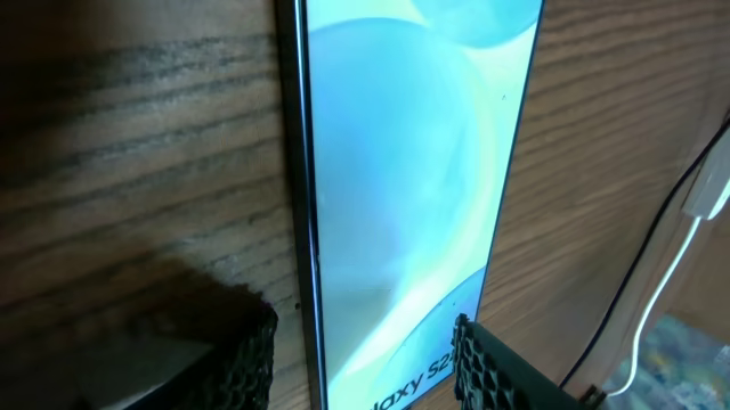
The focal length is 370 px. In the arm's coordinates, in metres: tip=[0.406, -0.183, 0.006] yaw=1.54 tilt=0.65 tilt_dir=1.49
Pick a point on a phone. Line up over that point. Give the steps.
Phone: pixel (404, 68)
Spot straight below the gripper: (340, 314)
Gap right in the image ≈ 0.018 m
Gap up in the image ≈ 0.063 m
Image right, in the arm's axes = (cos(yaw), sin(yaw)) = (cos(1.54), sin(1.54)) = (0.031, 1.000)
Image up, in the arm's axes = (-sin(yaw), cos(yaw)) = (-1.000, 0.031)
Move = gap right × image right + gap up × image up = 0.018 × (0.031, 1.000) + 0.063 × (-1.000, 0.031) = (-0.062, 0.020) m
New position = tip + move = (0.406, -0.183) + (-0.062, 0.020) = (0.344, -0.163) m
Length of the move = √((-0.062)² + 0.020²) = 0.065 m
Lined up to begin with (within 0.02 m)? 0.065 ≥ 0.02, so no
